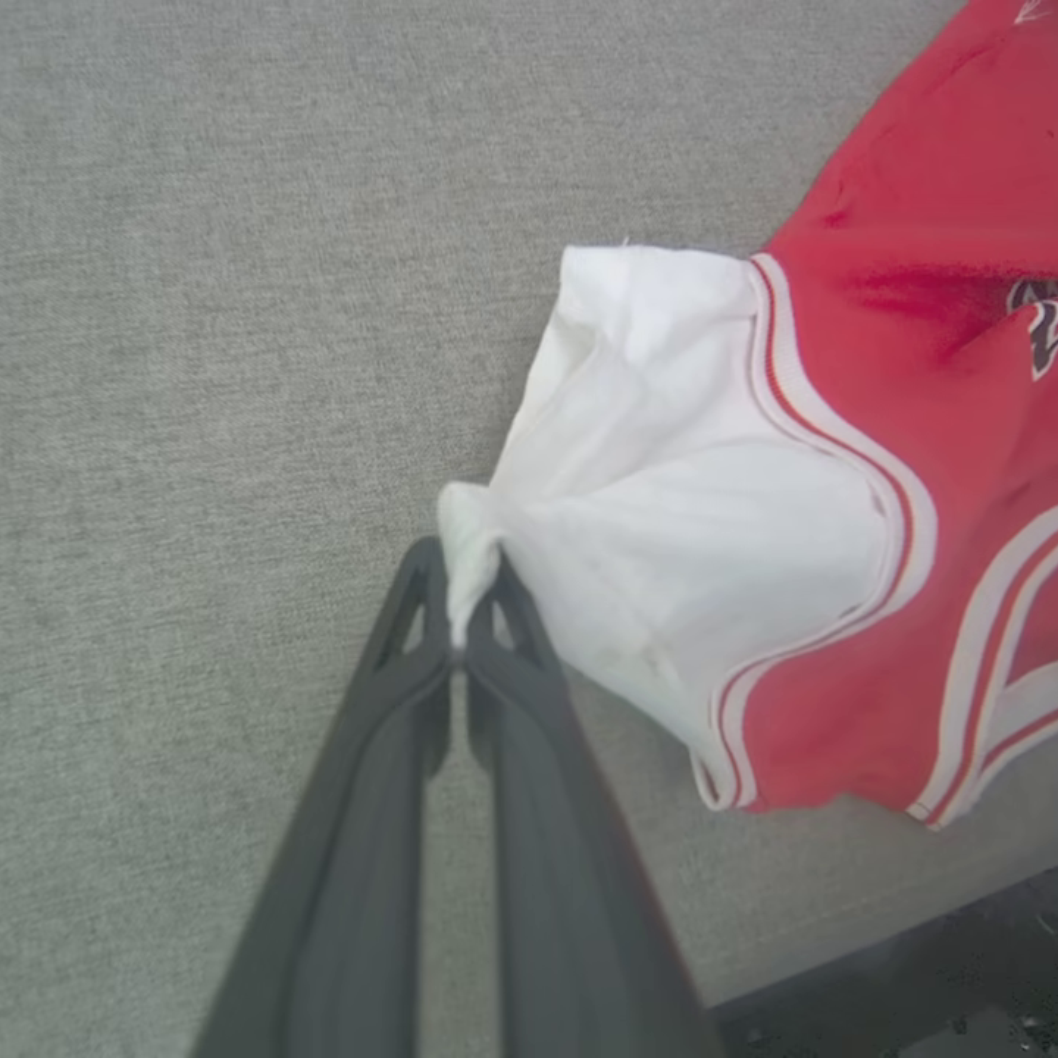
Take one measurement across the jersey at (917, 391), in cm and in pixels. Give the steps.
Physical span ≈ 19.3 cm
Endpoints: (836, 151), (1037, 745)
Apparent span = √((1037 - 836)² + (745 - 151)²) = 627 px
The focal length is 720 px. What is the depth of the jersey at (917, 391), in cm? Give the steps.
Depth = focal length × physical span / apparent span = 720 × 19.3 / 627 = 22.2 cm
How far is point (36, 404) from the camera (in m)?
0.169
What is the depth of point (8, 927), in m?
0.146
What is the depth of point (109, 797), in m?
0.154
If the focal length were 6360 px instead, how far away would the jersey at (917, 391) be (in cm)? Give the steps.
Depth = focal length × physical span / apparent span = 6360 × 19.3 / 627 = 195.8 cm
